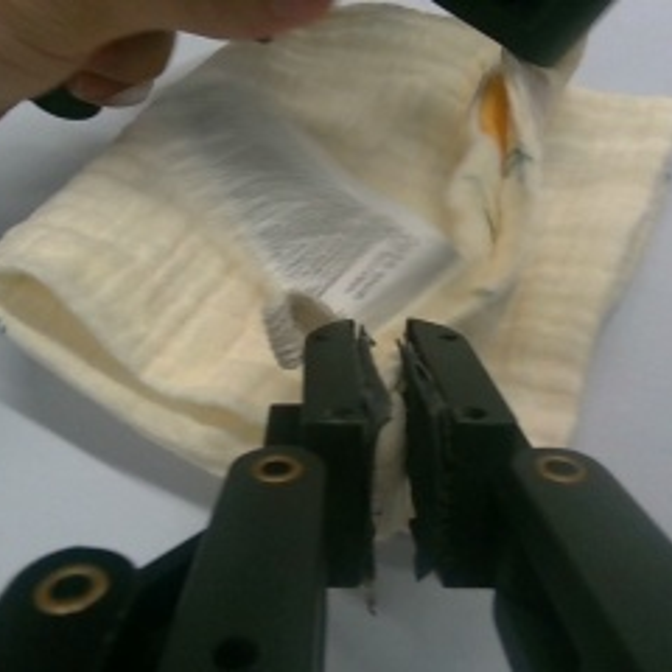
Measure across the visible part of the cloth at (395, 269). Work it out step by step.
Real size ≈ 12.6 cm
Opposite edges: (93, 162), (594, 339)
Size in the image = sqrt((594 - 93)^2 + (339 - 162)^2) = 531 px
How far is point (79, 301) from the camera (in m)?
0.113
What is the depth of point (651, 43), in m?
0.212
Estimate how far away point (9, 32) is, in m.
0.131
